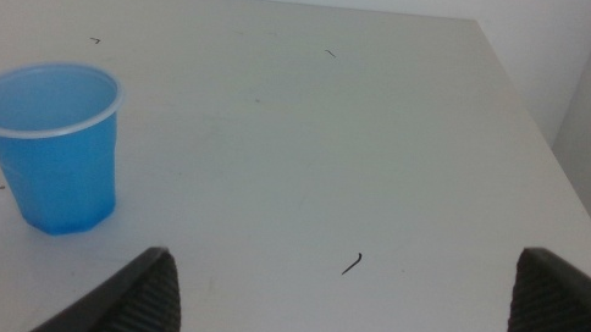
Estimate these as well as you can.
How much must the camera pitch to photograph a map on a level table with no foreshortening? 53°
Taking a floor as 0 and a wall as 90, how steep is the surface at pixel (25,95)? 61°
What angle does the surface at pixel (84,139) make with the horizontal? 79°
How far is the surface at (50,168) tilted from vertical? 9°
